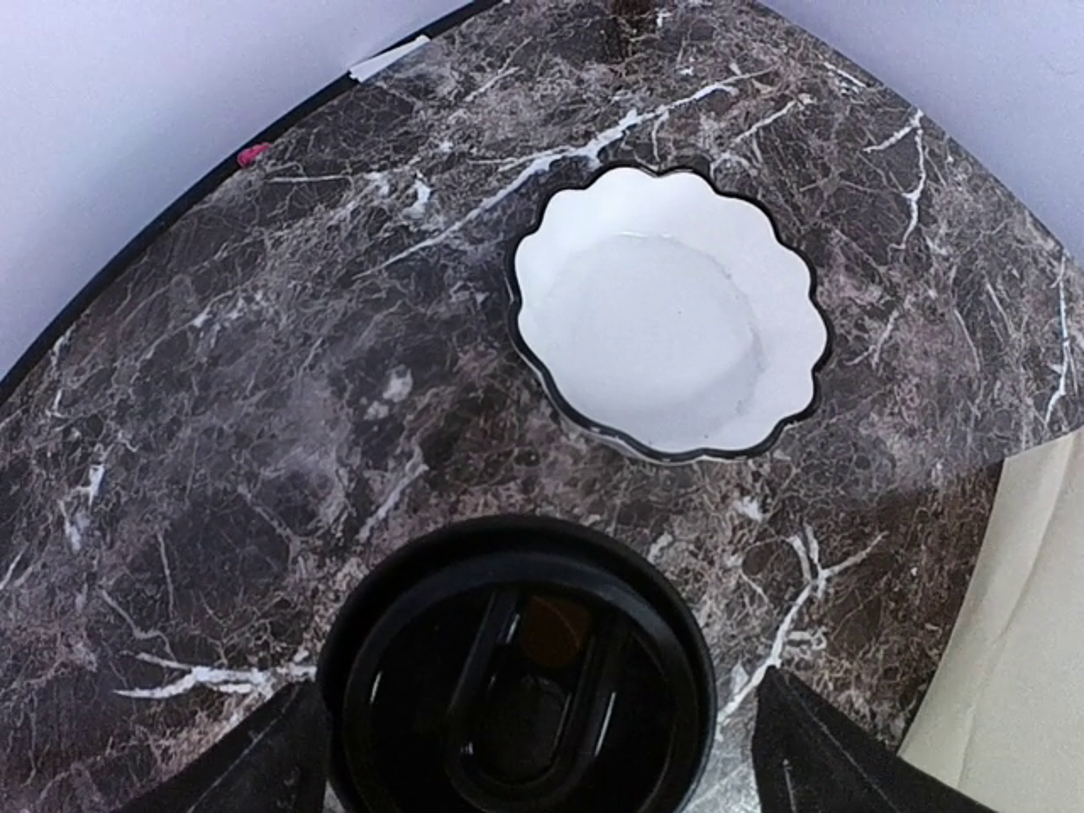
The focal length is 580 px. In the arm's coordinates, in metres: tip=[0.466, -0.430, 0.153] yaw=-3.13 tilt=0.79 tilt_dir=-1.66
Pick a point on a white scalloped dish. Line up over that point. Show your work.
White scalloped dish: pixel (669, 314)
Spot straight below the gripper: (508, 667)
Offset right in the picture ≈ 0.074 m
Offset up in the picture ≈ 0.150 m
Picture right, in the arm's axes = (cos(yaw), sin(yaw)) = (cos(-3.13), sin(-3.13)) = (-1.000, -0.012)
Picture up, in the arm's axes = (-sin(yaw), cos(yaw)) = (0.012, -1.000)
Move = offset right · picture right + offset up · picture up = 0.074 · (-1.000, -0.012) + 0.150 · (0.012, -1.000) = (-0.072, -0.151) m
Goal = tip + move = (0.466, -0.430) + (-0.072, -0.151) = (0.394, -0.581) m
Length of the move = √((-0.072)² + (-0.151)²) = 0.167 m
Lined up before the move (within 0.02 m)? 0.167 ≥ 0.02, so no
